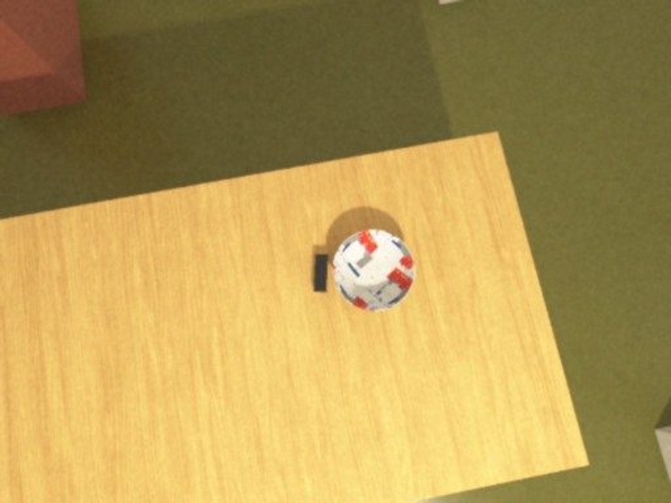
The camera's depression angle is 79 deg.
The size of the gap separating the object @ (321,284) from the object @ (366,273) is 1.1 inches.
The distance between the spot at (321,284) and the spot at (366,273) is 3.8 inches.
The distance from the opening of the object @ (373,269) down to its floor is 1.9 inches.
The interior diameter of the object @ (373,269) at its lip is 6.3 inches.
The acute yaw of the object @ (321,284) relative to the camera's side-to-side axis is 88 deg.
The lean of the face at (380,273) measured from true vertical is 90 deg.
